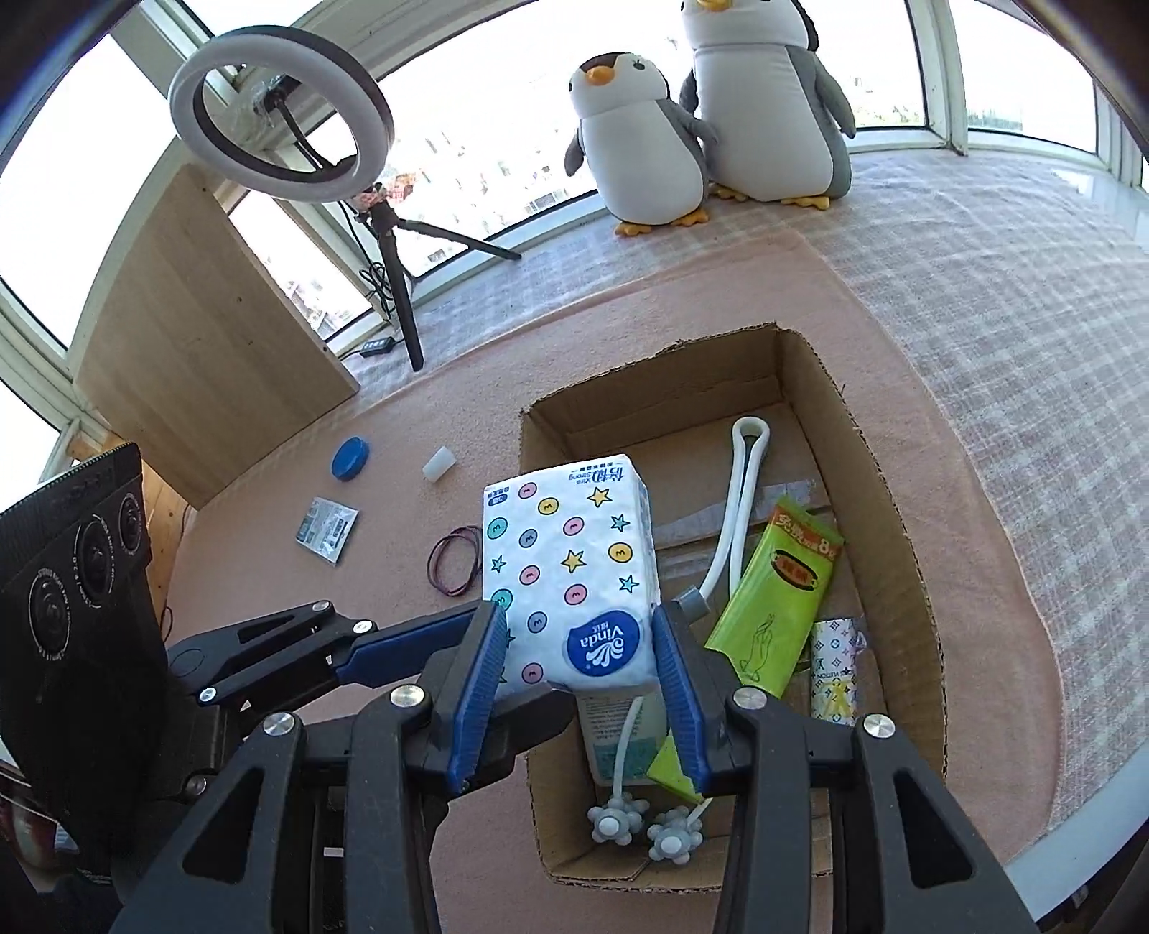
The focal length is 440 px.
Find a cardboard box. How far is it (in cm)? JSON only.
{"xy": [668, 410], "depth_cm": 27.0}
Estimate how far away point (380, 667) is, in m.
0.124
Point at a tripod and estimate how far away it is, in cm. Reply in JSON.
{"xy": [380, 218], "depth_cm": 37.4}
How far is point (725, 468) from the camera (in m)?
0.257
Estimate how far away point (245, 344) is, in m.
0.435
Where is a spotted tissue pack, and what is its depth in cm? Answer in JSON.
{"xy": [568, 543], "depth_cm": 13.1}
